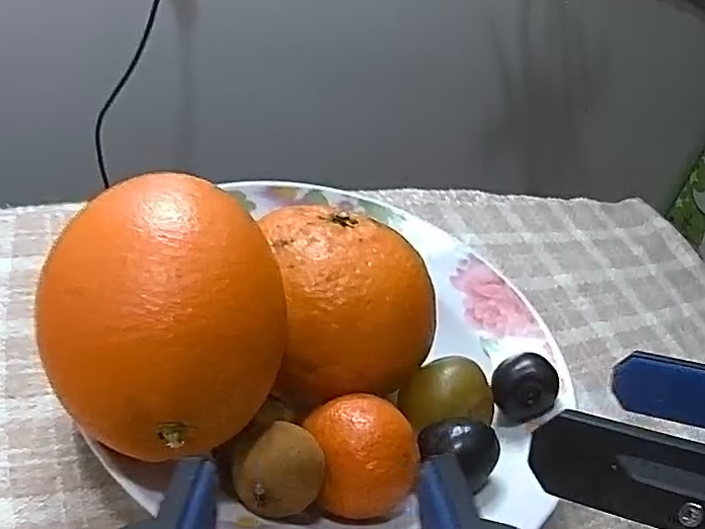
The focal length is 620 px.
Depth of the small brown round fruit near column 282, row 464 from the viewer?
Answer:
15.7 centimeters
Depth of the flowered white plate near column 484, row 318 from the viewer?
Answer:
24.7 centimeters
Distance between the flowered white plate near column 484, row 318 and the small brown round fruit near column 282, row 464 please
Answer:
12.4 centimeters
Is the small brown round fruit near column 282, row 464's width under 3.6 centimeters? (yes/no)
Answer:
yes
